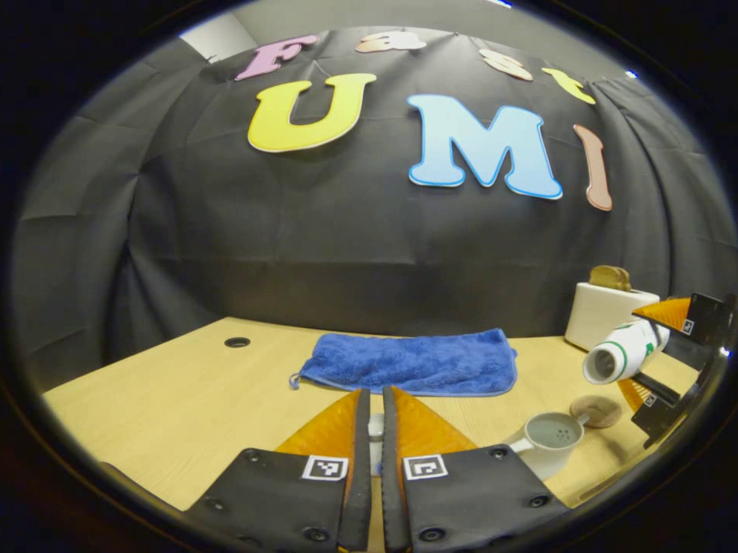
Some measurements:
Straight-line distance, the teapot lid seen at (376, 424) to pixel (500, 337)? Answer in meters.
Around 0.404 meters.
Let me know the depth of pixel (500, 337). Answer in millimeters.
Approximately 410 millimeters.
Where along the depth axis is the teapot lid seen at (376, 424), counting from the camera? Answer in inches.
3.9 inches or so.
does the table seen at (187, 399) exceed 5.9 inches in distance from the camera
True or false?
True.
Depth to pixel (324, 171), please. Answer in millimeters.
I'd estimate 517 millimeters.
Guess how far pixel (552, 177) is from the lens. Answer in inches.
Roughly 16.8 inches.
